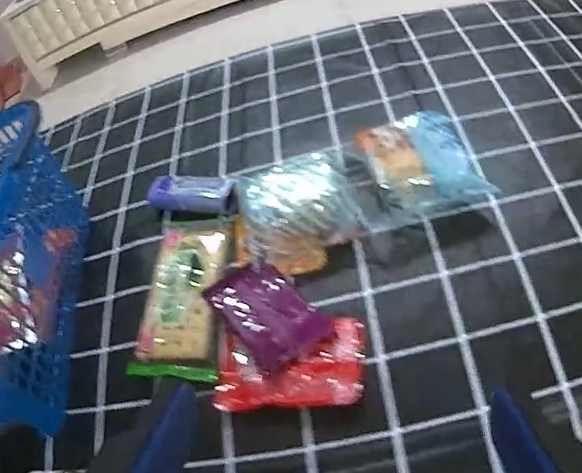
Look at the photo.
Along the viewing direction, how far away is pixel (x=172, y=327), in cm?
31.3 centimeters
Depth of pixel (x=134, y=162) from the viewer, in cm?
45.7 centimeters
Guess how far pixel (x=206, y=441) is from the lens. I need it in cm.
27.4 centimeters
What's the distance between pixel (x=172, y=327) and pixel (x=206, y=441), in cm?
7.9 centimeters
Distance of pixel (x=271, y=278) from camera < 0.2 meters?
No
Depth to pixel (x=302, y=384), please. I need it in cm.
27.0 centimeters
